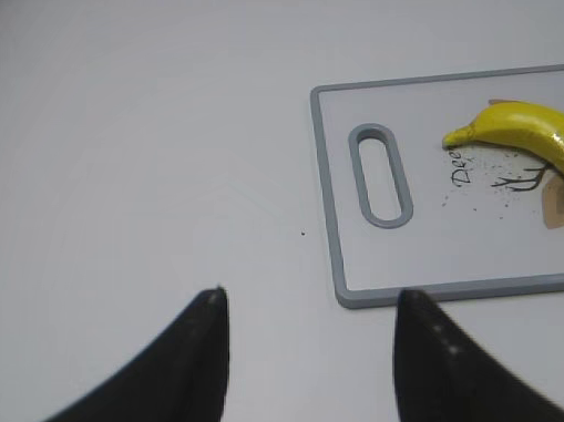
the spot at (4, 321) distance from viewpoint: 0.39 m
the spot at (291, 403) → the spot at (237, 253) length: 0.12 m
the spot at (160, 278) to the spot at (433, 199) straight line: 0.21 m
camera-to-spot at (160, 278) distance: 0.40 m
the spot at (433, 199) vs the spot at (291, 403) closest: The spot at (291, 403)
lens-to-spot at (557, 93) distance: 0.47 m
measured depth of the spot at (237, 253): 0.41 m
